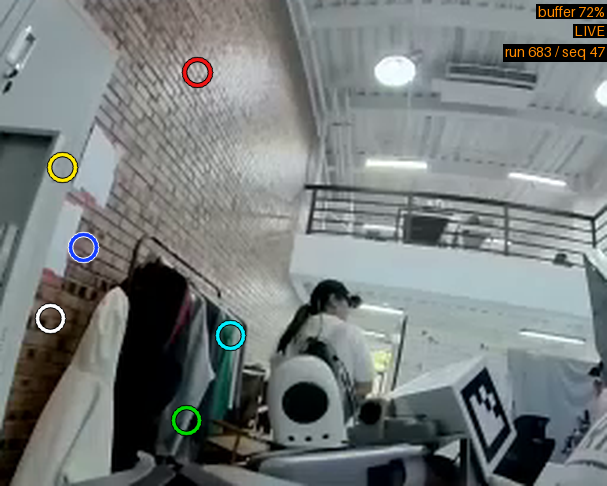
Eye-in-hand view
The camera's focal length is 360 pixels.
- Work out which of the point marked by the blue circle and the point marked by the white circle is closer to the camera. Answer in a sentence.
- Of the point marked by the blue circle and the point marked by the white circle, the camera is closer to the point marked by the white circle.
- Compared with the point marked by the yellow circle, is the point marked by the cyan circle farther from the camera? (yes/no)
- Yes.
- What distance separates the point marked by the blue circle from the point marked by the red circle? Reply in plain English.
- Straight-line distance, the point marked by the blue circle to the point marked by the red circle: 1.68 m.
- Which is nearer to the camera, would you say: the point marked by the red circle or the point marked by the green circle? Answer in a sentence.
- Between the point marked by the red circle and the point marked by the green circle, the one that comes first in depth is the point marked by the green circle.
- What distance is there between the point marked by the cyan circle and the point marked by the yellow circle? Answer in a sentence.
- The segment joining the point marked by the cyan circle and the point marked by the yellow circle has a length of 1.50 m.
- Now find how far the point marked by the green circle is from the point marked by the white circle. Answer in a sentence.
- The real-world distance between the point marked by the white circle and the point marked by the green circle is approximately 0.75 m.
